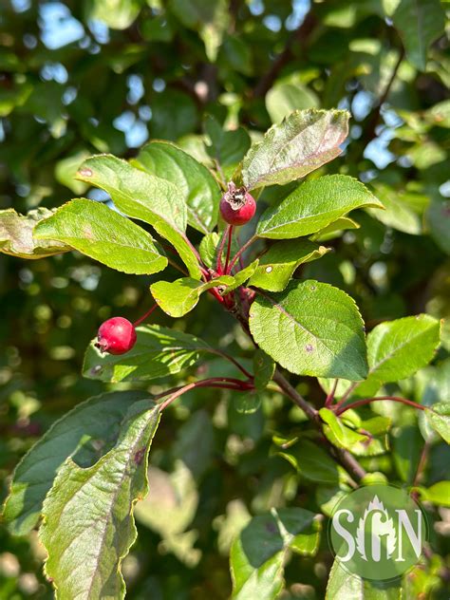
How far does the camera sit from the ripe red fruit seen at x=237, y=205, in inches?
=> 10.2 in
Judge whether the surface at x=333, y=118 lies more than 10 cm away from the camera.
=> yep
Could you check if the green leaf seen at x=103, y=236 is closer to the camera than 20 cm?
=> nope
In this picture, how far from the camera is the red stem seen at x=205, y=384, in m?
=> 0.289 m
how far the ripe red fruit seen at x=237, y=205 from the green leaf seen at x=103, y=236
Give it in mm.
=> 39 mm
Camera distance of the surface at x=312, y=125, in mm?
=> 274 mm
